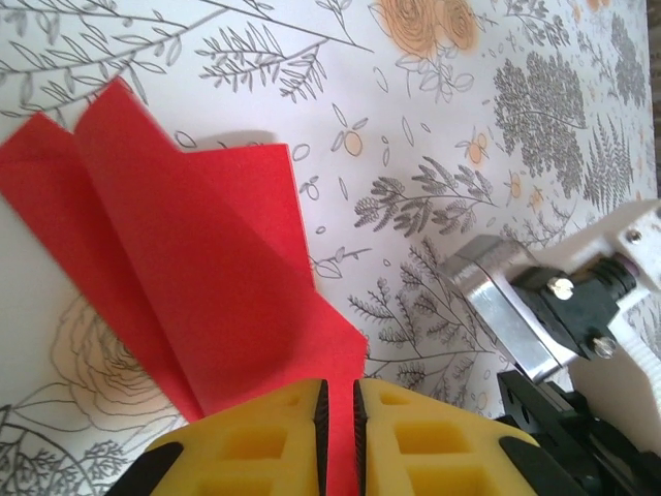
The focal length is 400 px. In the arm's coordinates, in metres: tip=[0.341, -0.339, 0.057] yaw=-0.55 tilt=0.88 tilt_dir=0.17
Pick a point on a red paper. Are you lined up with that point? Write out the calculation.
Red paper: pixel (219, 264)
Going straight down, the gripper lands at: (262, 372)
Gap right in the image ~ -0.015 m
Gap up in the image ~ 0.032 m
Image right, in the arm's axes = (cos(yaw), sin(yaw)) = (cos(-0.55), sin(-0.55)) = (0.853, -0.523)
Image up, in the arm's axes = (-sin(yaw), cos(yaw)) = (0.523, 0.853)
Move = gap right * image right + gap up * image up = -0.015 * (0.853, -0.523) + 0.032 * (0.523, 0.853) = (0.004, 0.035) m
Target = tip + move = (0.341, -0.339) + (0.004, 0.035) = (0.345, -0.304) m
Length of the move = sqrt(0.004**2 + 0.035**2) = 0.035 m
Lined up (within 0.02 m)? 0.035 >= 0.02, so no
